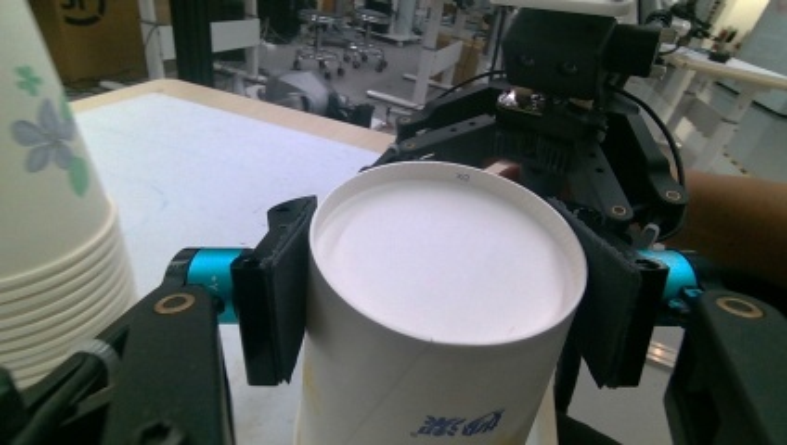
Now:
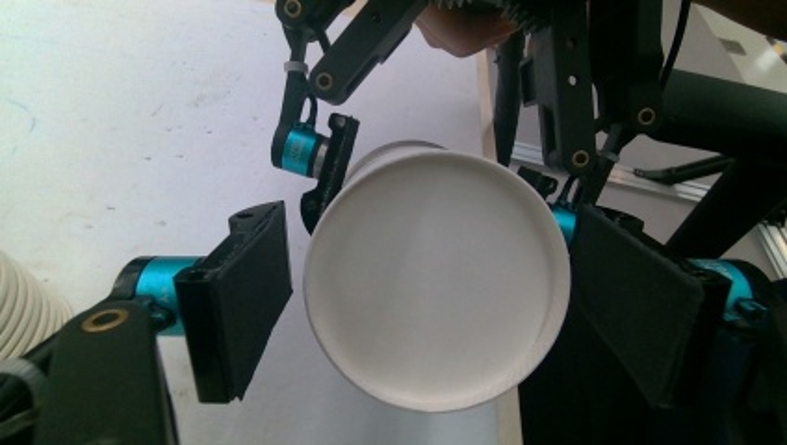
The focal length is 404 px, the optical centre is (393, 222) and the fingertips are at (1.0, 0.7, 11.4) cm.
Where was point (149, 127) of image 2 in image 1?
[248, 220]
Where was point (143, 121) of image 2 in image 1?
[245, 216]
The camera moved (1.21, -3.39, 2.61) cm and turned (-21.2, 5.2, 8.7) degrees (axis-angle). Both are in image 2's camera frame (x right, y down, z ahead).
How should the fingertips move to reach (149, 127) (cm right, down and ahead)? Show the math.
In image 1: (248, 220)
Lens distortion: small
With the camera's turn undone = (248, 220) rotated by (21.2, -5.2, -8.7) degrees = (183, 89)
Shift in y = 89 − 127 = -38 px
Pixels from centre = 89 − 222 = -133 px
Depth = (focal length × move down − pixels from centre × move ahead) / shift = (404 × (-3.39) − (-133) × 2.61) / (-38) = (-1369.56 − (-347.13)) / (-38) = -1022.43 / (-38) = 26.9 cm
Right of the camera ≈ -16.5 cm
Down from the camera ≈ -6.4 cm
Offset = (right, down, depth) − fingertips = (-16.5, -6.4, 26.9) − (1.0, 0.7, 11.4) = (-17.5, -7.1, 15.5) cm
Is that point where the fingertips would close? no
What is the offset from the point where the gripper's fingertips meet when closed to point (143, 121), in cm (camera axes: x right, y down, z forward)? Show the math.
In image 1: (245, 216)
Lens distortion: small
With the camera's turn undone = (245, 216) rotated by (21.2, -5.2, -8.7) degrees = (178, 85)
Shift in y = 85 − 121 = -36 px
Pixels from centre = 85 − 222 = -137 px
Depth = (focal length × move down − pixels from centre × move ahead) / shift = (404 × (-3.39) − (-137) × 2.61) / (-36) = (-1369.56 − (-357.57)) / (-36) = -1011.99 / (-36) = 28.1 cm
Right of the camera ≈ -17.6 cm
Down from the camera ≈ -7.1 cm
Offset = (right, down, depth) − fingertips = (-17.6, -7.1, 28.1) − (1.0, 0.7, 11.4) = (-18.6, -7.8, 16.7) cm
Is that point where the fingertips would close? no
